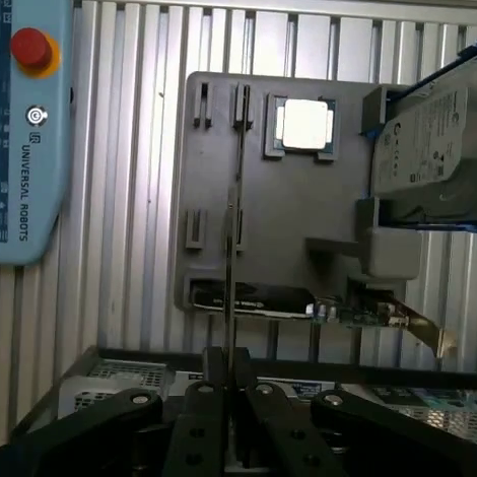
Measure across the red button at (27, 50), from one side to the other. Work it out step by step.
Physical size ≈ 2.7 cm
Opposite edges: (16, 58), (46, 39)
Size in the image = √((46 − 16)² + (58 − 39)²) = 36 px
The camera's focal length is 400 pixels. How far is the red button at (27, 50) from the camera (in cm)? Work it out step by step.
Depth = focal length × physical size / size in the image = 400 × 2.7 / 36 = 30.0 cm
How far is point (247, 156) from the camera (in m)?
0.361
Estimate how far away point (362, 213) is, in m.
0.348
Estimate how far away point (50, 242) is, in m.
0.370
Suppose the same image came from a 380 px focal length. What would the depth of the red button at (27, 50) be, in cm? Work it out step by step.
Depth = focal length × physical size / size in the image = 380 × 2.7 / 36 = 28.5 cm
